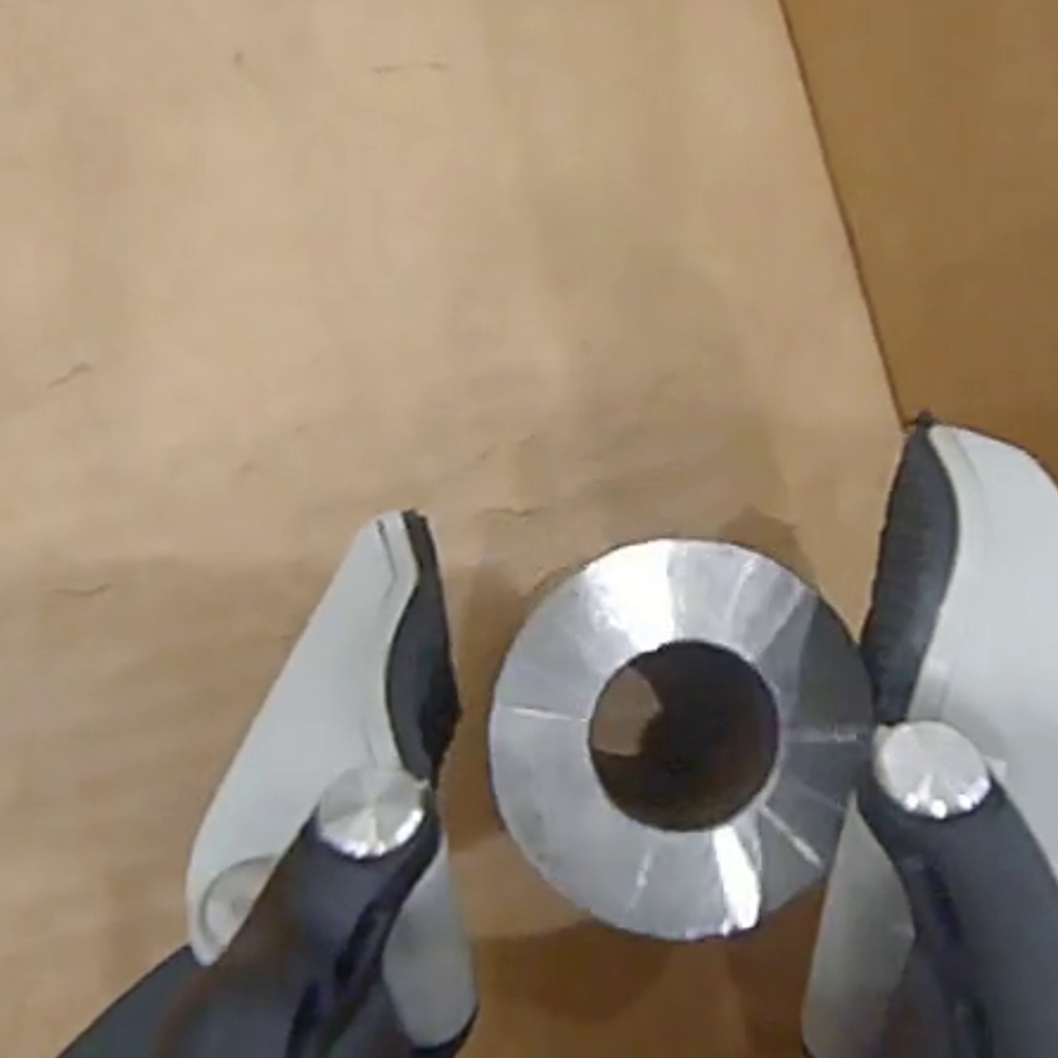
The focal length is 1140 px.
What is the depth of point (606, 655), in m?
0.106
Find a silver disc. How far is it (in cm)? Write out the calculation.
Location: (738, 762)
Endpoints: (614, 923), (739, 547)
Span in the image = √((739 − 614)² + (923 − 547)²) = 396 px
Actual span ≈ 3.6 cm
Depth = focal length × actual span ÷ span in the image = 1140 × 3.6 ÷ 396 = 10.4 cm
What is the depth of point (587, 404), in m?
0.160
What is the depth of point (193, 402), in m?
0.151
